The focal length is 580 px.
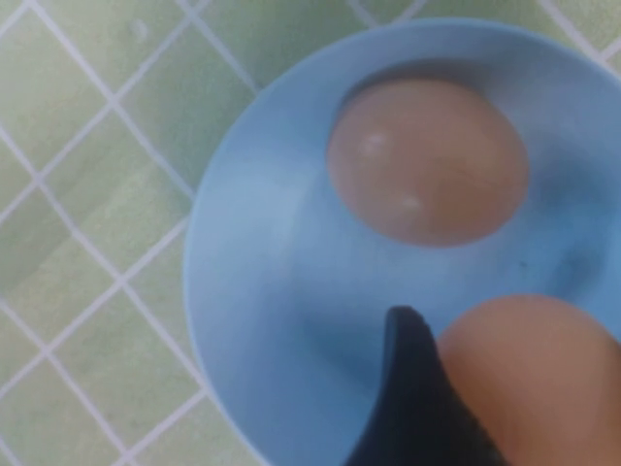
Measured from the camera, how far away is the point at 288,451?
167 mm

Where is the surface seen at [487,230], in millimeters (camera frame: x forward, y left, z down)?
(152, -48, -2)

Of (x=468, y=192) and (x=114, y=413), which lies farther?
(x=114, y=413)

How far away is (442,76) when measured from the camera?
15.8cm

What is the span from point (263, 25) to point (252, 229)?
6.7 cm

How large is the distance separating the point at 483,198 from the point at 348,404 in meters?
0.077

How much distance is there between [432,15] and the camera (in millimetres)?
179

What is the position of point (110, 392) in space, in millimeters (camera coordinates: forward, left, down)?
(216, 70, 56)

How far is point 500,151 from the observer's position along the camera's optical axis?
0.148m

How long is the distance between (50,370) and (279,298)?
3.83 inches

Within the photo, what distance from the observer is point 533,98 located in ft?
0.513

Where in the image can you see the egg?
(529, 373)

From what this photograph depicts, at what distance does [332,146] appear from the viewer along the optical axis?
16.0 cm

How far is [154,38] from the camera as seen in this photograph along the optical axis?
0.656 ft

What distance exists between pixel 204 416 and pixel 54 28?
0.483 ft

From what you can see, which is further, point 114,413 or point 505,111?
point 114,413

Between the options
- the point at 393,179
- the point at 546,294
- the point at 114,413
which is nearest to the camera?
the point at 393,179

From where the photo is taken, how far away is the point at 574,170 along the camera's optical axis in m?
0.162
